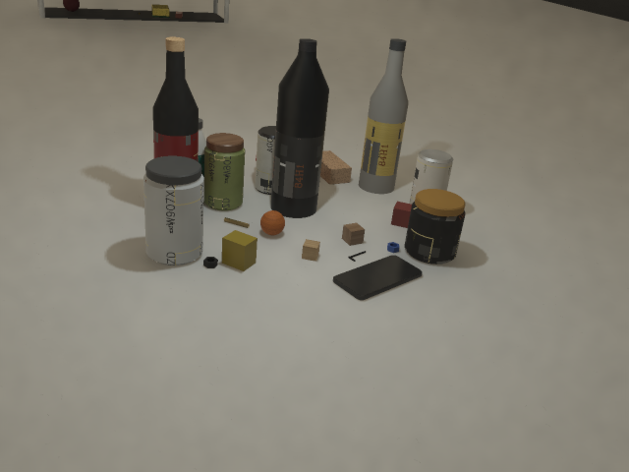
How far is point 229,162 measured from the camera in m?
1.120

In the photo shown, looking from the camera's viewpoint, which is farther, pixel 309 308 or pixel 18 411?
pixel 309 308

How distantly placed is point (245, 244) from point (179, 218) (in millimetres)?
106

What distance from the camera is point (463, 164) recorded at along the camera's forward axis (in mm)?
1506

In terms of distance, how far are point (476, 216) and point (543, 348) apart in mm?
416

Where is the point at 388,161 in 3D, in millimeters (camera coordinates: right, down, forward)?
(149, -149, 1273)

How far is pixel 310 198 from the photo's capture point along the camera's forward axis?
1161 mm

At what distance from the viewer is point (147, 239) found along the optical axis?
3.196 ft

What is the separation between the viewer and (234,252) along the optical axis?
0.981 meters

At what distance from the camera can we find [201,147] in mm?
1159

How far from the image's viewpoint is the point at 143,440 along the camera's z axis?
0.669 meters

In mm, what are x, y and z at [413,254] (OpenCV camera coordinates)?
(166, 31, 1067)

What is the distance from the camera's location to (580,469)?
69.1 cm

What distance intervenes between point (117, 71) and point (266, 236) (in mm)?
1125

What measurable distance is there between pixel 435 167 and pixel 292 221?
0.281m

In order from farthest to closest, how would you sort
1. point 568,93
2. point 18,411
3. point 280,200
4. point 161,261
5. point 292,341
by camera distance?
point 568,93 > point 280,200 > point 161,261 > point 292,341 > point 18,411

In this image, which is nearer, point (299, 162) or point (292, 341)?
point (292, 341)

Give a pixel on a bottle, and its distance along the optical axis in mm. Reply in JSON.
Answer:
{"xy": [385, 126], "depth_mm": 1237}
